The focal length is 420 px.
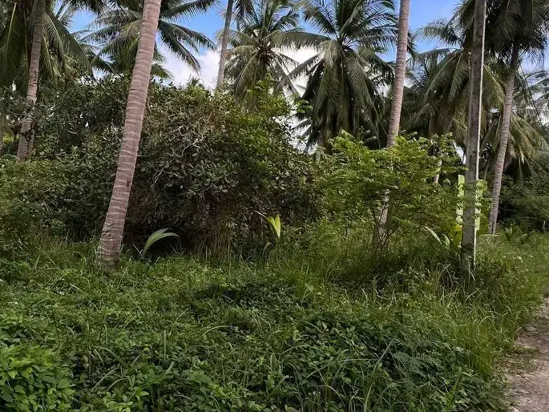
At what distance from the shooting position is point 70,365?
2.82 metres

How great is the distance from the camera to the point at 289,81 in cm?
1808

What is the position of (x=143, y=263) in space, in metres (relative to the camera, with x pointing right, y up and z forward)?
(-1.89, -0.79, 5.81)

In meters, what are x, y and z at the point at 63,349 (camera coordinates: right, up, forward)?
(-1.56, -1.04, 3.00)

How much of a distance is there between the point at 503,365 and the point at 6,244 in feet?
20.2

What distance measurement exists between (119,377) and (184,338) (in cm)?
67

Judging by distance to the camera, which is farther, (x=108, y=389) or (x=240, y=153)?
(x=240, y=153)

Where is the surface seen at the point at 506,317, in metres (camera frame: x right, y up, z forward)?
(2.96, -1.40, 5.82)

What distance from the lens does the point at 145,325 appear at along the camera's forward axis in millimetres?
3613

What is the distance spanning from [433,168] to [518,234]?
13.9 meters

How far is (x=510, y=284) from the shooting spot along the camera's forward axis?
6.61 meters

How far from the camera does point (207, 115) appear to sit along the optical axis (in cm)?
701

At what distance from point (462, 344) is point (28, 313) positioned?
158 inches

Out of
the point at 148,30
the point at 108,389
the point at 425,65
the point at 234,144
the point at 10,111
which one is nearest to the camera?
the point at 108,389

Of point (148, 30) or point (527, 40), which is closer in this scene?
point (148, 30)

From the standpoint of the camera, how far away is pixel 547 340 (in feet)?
19.2

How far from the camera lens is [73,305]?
12.6 ft

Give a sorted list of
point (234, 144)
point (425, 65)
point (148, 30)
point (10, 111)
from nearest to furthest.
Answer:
point (148, 30) < point (234, 144) < point (10, 111) < point (425, 65)

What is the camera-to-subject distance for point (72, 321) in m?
3.44

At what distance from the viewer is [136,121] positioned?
5.59m

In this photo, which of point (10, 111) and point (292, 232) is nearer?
point (292, 232)

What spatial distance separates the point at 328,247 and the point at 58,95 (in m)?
6.87

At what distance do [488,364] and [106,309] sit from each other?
3550 millimetres
